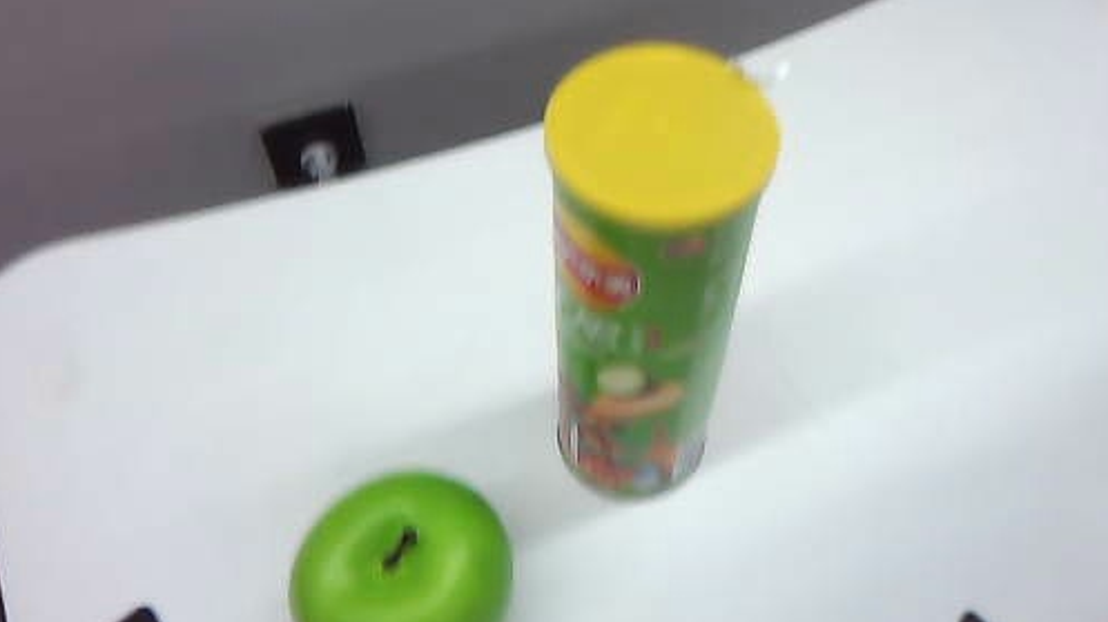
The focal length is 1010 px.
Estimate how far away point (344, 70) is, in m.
0.930
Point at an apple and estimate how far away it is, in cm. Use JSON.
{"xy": [402, 576], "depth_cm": 35.3}
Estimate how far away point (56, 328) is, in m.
0.483
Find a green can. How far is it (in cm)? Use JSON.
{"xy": [661, 134], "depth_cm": 29.8}
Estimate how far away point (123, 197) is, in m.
0.930
